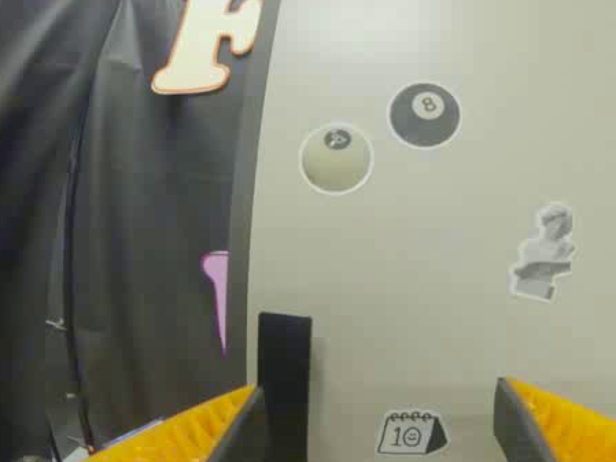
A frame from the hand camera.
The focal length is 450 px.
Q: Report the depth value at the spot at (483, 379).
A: 23.3 centimetres
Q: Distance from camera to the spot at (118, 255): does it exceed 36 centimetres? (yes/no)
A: yes
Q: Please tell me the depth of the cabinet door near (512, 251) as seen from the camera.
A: 23.3 centimetres
